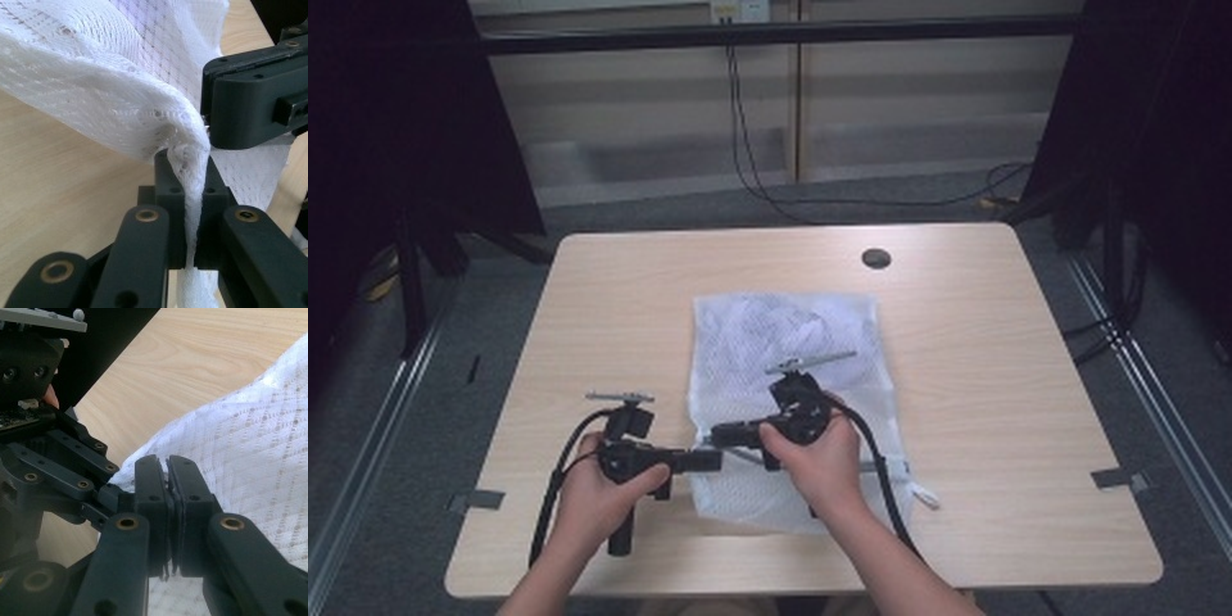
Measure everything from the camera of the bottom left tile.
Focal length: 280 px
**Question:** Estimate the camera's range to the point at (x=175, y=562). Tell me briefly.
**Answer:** Around 8 cm.

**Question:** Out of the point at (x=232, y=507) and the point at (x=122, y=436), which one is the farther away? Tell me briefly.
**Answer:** My answer is the point at (x=122, y=436).

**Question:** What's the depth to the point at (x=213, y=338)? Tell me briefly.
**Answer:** That's 28 cm.

